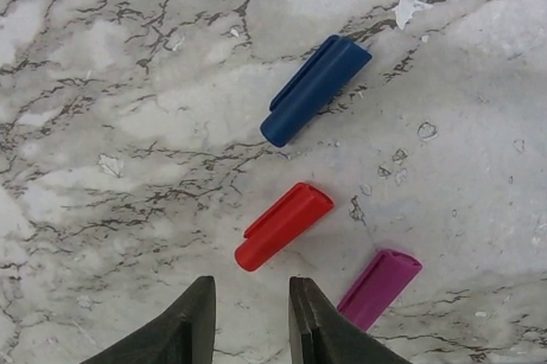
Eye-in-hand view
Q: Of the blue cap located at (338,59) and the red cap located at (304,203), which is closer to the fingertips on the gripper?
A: the red cap
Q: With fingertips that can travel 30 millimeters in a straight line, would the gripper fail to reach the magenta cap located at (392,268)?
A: yes
